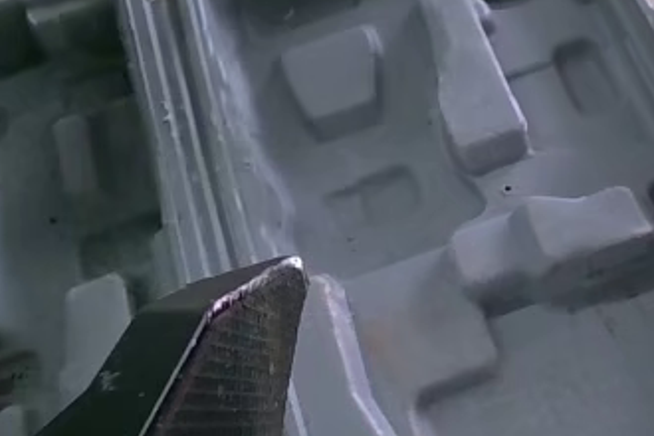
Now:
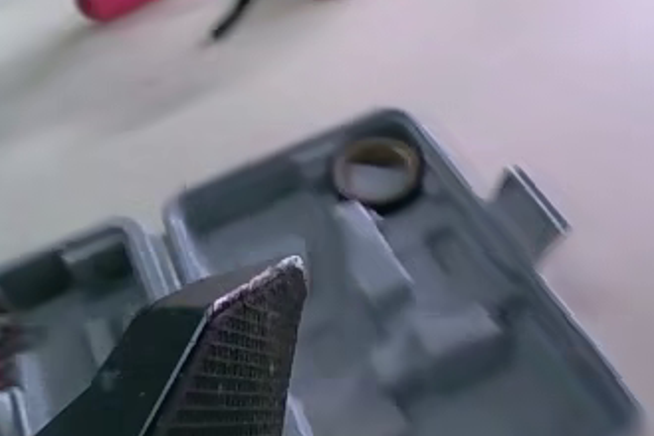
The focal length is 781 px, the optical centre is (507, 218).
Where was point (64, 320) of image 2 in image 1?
[26, 107]
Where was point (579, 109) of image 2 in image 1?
out of view
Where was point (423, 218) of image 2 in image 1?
[554, 22]
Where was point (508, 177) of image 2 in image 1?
out of view
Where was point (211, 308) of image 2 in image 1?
on the gripper
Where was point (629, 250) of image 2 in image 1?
out of view
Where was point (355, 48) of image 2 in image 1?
out of view
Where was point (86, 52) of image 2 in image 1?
out of view
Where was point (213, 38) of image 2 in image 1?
out of view
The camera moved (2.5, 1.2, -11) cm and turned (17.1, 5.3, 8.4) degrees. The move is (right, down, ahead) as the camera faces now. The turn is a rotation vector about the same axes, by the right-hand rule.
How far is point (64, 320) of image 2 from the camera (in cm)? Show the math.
Match in image 1: (26, 107)
Lens distortion: small
With the camera's turn undone = (26, 107) rotated by (-17.1, -5.3, -8.4) degrees = (-84, 425)
Shift in x = -84 − 64 = -148 px
Pixels from centre = -84 − 507 = -591 px
Depth = (focal length × move right − pixels from centre × move ahead) ÷ shift = (781 × 2.5 − (-591) × (-11)) ÷ (-148) = (1952.5 − 6501) ÷ (-148) = -4548.5 ÷ (-148) = 30.7 cm
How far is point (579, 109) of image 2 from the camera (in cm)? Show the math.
Match in image 1: out of view, so can't triangulate
Depth by eye ≈ 39.1 cm
